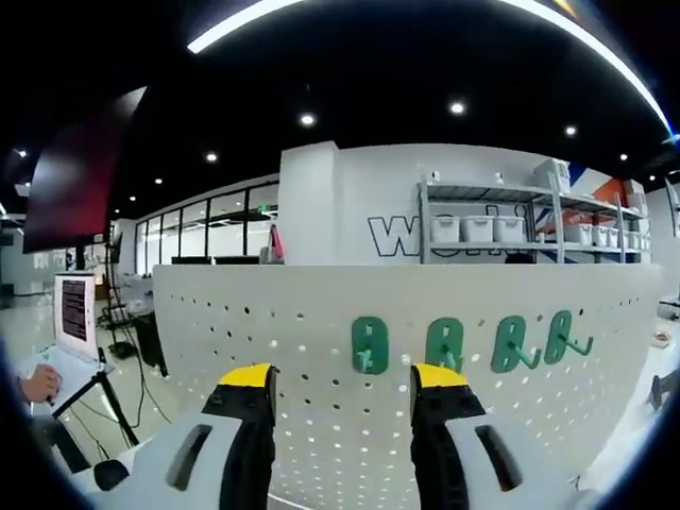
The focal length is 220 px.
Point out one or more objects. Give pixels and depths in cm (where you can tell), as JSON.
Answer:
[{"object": "laptop", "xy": [73, 308]}, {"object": "white pegboard mounting plate", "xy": [318, 350], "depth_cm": 15.8}]

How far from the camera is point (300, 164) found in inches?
100.11

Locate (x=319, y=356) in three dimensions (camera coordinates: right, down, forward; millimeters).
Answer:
(-18, 70, 158)

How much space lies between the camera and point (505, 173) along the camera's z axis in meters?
2.14

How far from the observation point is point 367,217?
2.59 meters

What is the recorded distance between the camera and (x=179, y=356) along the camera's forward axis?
215 millimetres

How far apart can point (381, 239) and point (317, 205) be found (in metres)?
0.84

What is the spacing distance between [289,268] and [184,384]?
0.25 metres

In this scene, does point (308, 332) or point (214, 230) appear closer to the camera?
point (308, 332)

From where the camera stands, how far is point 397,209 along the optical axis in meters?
2.49

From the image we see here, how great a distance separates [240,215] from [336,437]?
401.5cm

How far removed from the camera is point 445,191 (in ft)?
6.53

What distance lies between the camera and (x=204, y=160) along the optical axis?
10.098 feet

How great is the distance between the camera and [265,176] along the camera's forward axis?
3454mm

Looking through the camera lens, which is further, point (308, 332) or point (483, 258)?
point (483, 258)

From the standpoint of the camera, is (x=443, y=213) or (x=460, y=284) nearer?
(x=460, y=284)

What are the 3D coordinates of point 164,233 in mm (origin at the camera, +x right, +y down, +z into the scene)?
(-4430, -733, 4212)

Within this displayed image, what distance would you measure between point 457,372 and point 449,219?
1.97 meters
